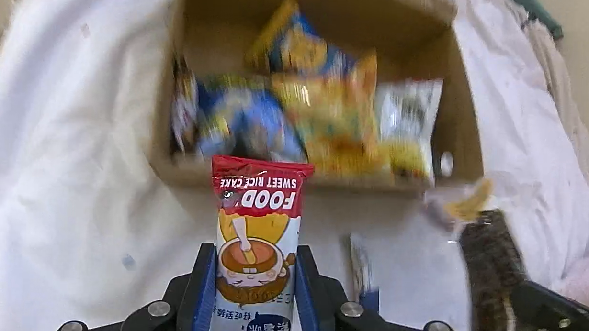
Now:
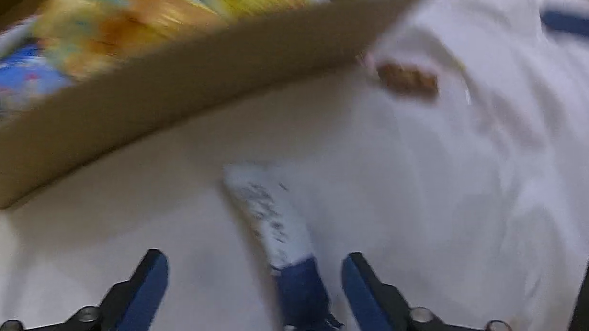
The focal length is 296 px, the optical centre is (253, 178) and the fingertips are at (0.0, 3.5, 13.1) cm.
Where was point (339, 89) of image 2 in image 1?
[405, 208]
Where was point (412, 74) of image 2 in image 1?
[443, 216]
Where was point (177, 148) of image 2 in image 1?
[326, 210]
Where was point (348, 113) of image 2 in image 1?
[406, 225]
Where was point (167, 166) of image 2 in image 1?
[319, 218]
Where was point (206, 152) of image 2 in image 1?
[339, 219]
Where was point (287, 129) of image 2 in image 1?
[378, 222]
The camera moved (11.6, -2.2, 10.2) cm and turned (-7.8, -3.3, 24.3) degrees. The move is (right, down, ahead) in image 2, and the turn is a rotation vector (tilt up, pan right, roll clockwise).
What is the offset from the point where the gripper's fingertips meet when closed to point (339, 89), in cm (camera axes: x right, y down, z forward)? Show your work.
In image 1: (405, 208)
Lens distortion: too large to triangulate
Estimated depth ≈ 16.2 cm
Right of the camera ≈ 5.0 cm
Down from the camera ≈ -5.2 cm
From the fingertips = (right, down, depth) − fingertips = (5.0, -5.2, 16.2) − (0.0, 3.5, 13.1) = (5.0, -8.7, 3.1) cm
Between the fingers? no
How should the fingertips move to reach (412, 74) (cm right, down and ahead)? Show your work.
In image 1: (443, 216)
Lens distortion: too large to triangulate
Estimated depth ≈ 15.9 cm
Right of the camera ≈ 10.0 cm
Down from the camera ≈ -6.6 cm
From the fingertips = (right, down, depth) − fingertips = (10.0, -6.6, 15.9) − (0.0, 3.5, 13.1) = (10.0, -10.1, 2.8) cm
Between the fingers? no
